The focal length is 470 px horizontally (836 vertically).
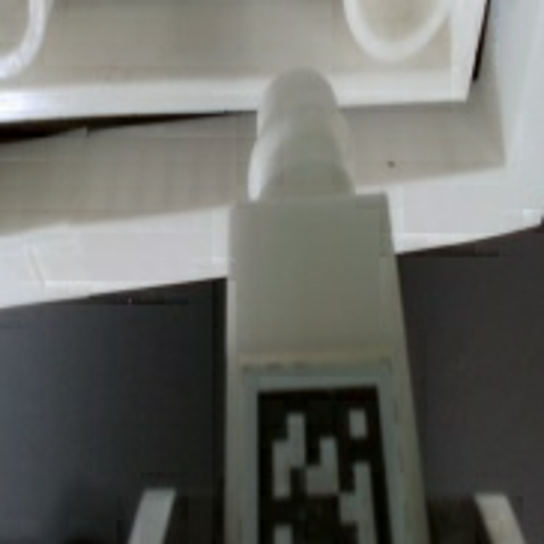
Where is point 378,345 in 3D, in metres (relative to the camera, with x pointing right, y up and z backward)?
(0.018, -0.007, -0.079)

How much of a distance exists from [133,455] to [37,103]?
6.61 inches

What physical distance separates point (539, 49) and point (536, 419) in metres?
0.190

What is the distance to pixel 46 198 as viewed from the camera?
174mm

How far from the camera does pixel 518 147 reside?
16.0cm

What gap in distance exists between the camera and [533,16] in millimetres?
142

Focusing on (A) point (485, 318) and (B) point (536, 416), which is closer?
(A) point (485, 318)

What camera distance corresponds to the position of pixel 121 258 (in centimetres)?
17.5

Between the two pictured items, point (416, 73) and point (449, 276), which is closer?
point (416, 73)

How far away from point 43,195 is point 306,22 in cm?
10.1

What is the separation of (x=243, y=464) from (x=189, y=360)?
0.591ft

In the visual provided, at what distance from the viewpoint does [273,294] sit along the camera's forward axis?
3.22 inches

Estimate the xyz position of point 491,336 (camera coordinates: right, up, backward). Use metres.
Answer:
(0.119, -0.020, -0.252)

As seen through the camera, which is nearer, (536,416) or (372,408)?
(372,408)

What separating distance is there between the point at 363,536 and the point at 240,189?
110mm

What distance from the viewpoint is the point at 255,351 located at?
79mm

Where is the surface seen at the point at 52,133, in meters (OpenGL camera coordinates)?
(-0.085, 0.030, -0.187)

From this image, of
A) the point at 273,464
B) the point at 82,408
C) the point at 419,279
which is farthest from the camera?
the point at 82,408

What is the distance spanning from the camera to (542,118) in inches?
6.10

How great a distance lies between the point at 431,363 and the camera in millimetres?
259

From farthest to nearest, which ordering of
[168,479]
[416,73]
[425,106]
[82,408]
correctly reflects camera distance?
[168,479]
[82,408]
[425,106]
[416,73]

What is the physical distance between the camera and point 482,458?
0.307 m
